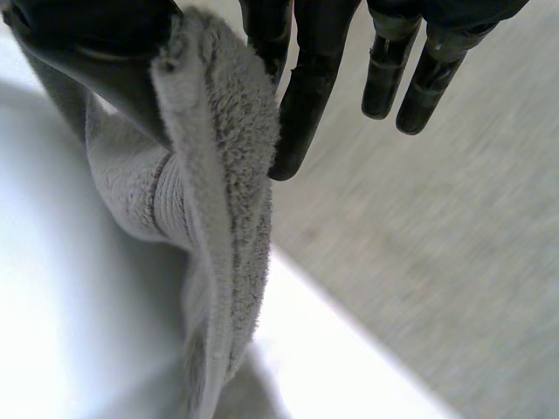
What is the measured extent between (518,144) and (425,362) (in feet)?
1.286

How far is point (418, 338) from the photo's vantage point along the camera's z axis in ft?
1.965

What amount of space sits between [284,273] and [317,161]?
0.218m

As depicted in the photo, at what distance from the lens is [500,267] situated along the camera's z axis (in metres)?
0.544

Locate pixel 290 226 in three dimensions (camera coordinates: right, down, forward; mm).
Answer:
(27, 39, 680)

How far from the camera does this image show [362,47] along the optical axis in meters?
0.606

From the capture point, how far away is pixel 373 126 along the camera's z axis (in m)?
0.607

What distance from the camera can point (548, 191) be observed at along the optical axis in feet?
1.688

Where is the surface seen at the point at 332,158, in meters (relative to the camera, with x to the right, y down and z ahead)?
(0.104, -0.089, 0.640)

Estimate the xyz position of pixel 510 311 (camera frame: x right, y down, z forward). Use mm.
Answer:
(373, 167, 542)

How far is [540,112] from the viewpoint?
512 mm

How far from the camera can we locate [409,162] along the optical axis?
58.8 cm

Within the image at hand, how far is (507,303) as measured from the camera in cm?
54.3

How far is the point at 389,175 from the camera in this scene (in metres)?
0.602

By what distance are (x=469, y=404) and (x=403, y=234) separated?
11.96 inches

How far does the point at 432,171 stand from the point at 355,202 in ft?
0.458

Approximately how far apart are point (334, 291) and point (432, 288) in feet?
0.561

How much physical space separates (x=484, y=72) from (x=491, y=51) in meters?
0.032
